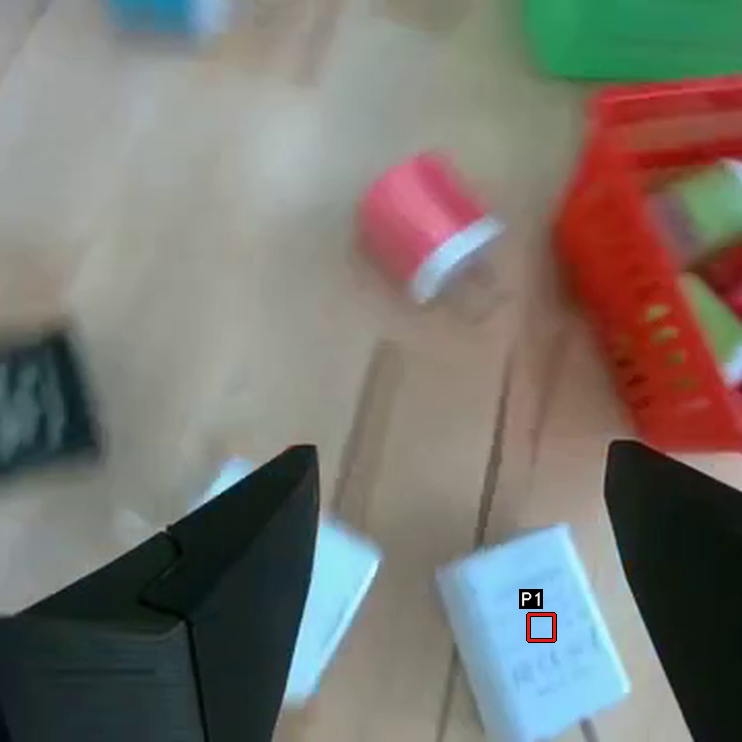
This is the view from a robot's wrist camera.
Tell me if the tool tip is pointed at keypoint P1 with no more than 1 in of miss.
no
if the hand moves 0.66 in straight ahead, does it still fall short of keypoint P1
yes
